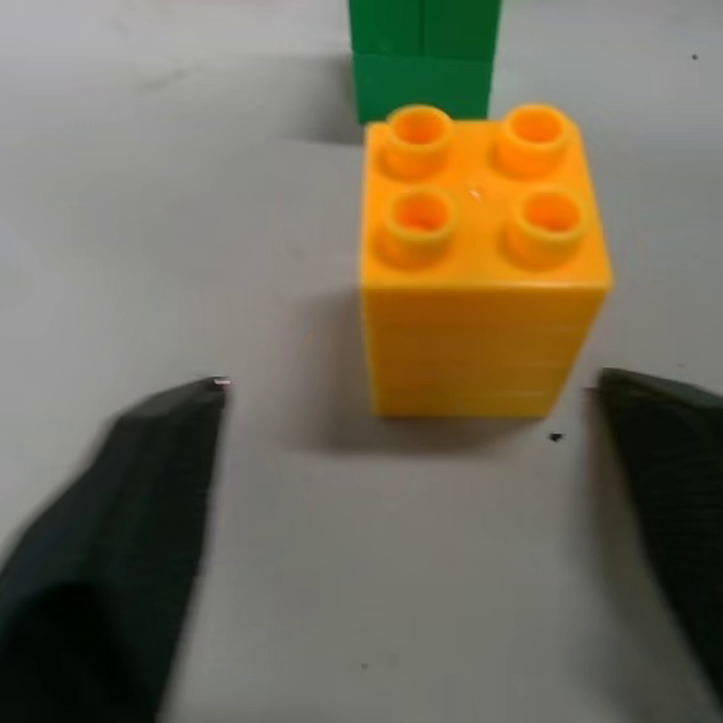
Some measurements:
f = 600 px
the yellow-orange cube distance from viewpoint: 0.08 m
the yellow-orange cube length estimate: 0.05 m
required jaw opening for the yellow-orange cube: 0.03 m
